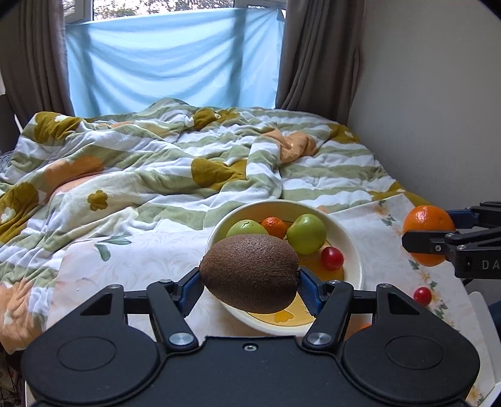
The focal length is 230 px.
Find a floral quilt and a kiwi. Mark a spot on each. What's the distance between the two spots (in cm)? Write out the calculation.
Floral quilt: at (157, 163), depth ≈ 68.5 cm
Kiwi: at (250, 274), depth ≈ 11.6 cm
Offset across the image ≈ 35.9 cm
Depth offset = 68.5 - 11.6 = 56.9 cm
Total distance = √(offset across the image² + depth offset²) = √(35.9² + 56.9²) = 67.3 cm
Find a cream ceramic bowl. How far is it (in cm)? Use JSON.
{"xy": [352, 247], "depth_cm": 28.6}
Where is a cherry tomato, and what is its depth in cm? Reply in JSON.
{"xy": [422, 296], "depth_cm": 24.9}
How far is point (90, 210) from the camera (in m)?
0.538
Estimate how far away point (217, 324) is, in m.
0.236
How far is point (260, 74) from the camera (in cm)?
122.3
